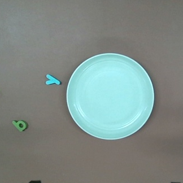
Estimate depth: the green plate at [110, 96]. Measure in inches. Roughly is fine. 20 in.
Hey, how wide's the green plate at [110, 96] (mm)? My estimate is 200 mm.
